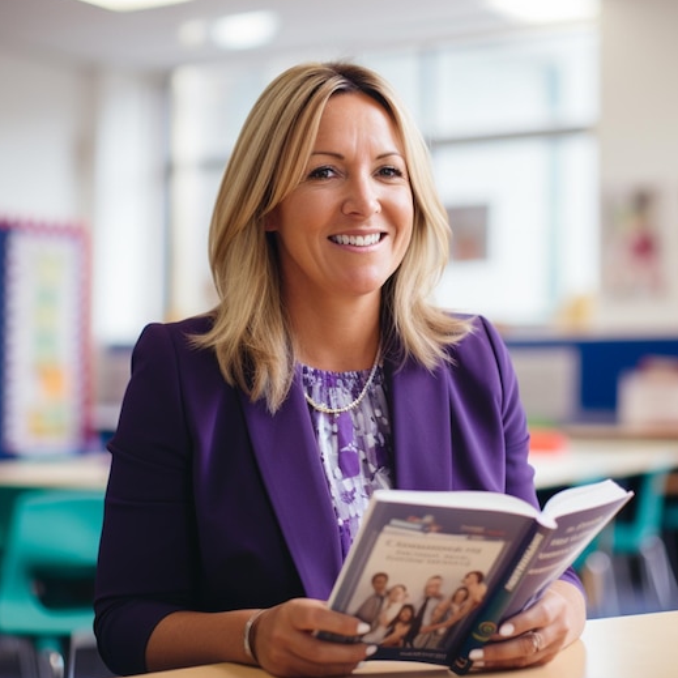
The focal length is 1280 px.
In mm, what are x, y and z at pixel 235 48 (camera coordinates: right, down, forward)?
(-752, -2113, 9305)

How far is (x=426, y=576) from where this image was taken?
1.42 m

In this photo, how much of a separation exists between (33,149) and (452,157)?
3.08 m

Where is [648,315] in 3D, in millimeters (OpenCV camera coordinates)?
(1854, -141, 7645)

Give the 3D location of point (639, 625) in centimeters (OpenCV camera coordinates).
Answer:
(43, 41, 183)

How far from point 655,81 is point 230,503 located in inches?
253

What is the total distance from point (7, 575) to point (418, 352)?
1.89 metres

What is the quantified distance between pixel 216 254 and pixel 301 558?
538 mm

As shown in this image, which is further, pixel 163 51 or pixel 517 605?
pixel 163 51

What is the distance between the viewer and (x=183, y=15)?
27.3ft

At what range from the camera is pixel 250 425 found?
1.82 metres

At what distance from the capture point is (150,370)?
1.84 m

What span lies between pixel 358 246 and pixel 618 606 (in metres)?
4.66

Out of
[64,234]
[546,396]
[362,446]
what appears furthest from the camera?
[64,234]

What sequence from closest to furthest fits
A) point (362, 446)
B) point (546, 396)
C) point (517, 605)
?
point (517, 605) → point (362, 446) → point (546, 396)

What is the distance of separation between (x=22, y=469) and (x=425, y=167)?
3.24 metres

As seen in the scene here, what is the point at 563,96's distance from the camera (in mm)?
8746

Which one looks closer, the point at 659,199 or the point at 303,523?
the point at 303,523

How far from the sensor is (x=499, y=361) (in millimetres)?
2016

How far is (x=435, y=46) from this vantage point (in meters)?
9.02

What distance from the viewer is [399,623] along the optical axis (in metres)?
1.46

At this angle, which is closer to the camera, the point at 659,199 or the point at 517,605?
the point at 517,605

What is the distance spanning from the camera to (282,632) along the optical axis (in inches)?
58.3
